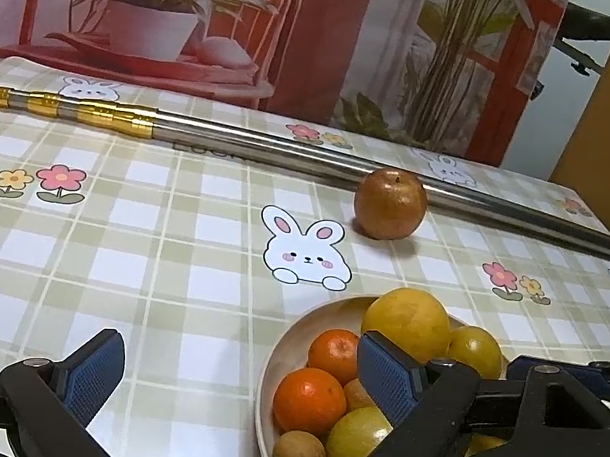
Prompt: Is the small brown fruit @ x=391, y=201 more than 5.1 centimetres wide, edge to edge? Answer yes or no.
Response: yes

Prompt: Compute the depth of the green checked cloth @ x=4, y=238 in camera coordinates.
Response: 30.5 centimetres

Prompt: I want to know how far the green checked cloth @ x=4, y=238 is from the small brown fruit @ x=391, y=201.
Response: 30.0 centimetres

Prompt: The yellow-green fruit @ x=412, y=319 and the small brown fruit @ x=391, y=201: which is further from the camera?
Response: the small brown fruit

